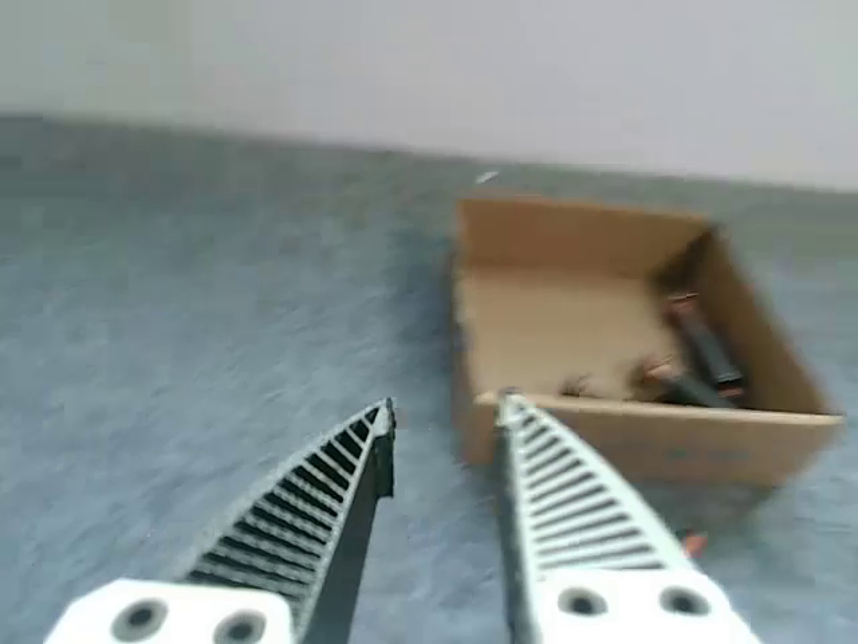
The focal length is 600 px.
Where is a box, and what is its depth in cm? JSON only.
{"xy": [558, 281], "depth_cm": 37.1}
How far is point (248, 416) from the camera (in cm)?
28.2
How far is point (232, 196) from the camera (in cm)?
40.9
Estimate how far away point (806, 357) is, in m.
0.34
